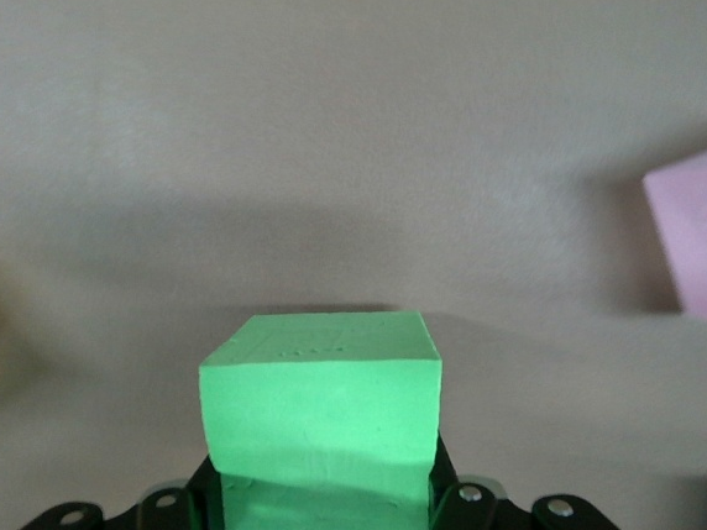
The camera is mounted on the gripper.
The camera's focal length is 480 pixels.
Q1. Depth-wise, which is further back, the green block @ (323, 410) or pixel (630, 283)?
A. pixel (630, 283) B. the green block @ (323, 410)
A1. A

Q2. Is pixel (30, 404) farther from the camera than pixel (373, 496), or is it the other way around?
A. pixel (30, 404) B. pixel (373, 496)
A2. A

Q3. What's the distance from my viewpoint to pixel (511, 174)?
A. 34 centimetres B. 19 centimetres
A3. B

Q4. Taking depth into account, what's the distance between the green block @ (323, 410) and pixel (439, 526)? No need to be exact.
A4. 4 centimetres.

Q5. Depth to pixel (29, 393), please.
A. 21 centimetres B. 8 centimetres C. 12 centimetres
A5. A

Q6. What's the depth to pixel (439, 526)?
A. 21 centimetres B. 2 centimetres C. 4 centimetres D. 10 centimetres
A6. D

